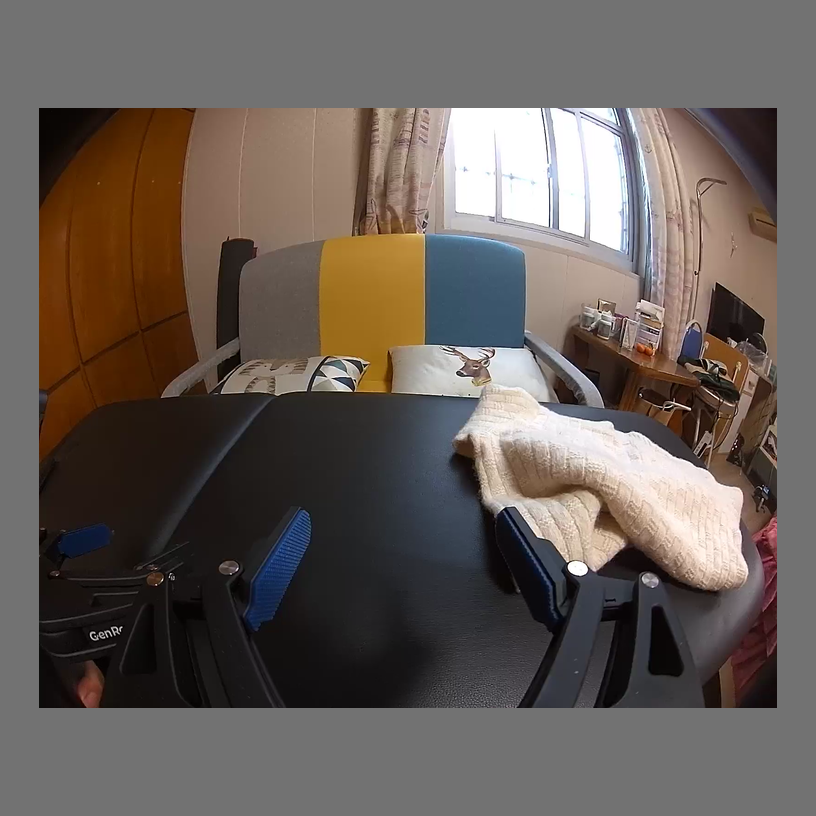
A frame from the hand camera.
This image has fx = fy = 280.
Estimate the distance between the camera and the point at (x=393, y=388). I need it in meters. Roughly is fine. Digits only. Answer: 0.82
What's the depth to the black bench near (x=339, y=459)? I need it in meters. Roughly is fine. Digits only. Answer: 0.36
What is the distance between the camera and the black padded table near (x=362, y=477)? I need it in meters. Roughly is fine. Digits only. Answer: 0.34
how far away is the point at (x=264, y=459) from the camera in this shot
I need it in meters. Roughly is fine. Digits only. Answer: 0.36
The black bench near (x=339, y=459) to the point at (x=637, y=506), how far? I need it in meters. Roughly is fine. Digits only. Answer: 0.36
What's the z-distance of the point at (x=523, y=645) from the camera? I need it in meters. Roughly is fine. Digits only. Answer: 0.16
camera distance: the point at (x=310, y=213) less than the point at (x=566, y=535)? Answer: nope
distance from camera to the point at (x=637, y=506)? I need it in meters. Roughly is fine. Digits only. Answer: 0.21
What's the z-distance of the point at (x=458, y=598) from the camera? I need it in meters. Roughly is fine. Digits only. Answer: 0.21
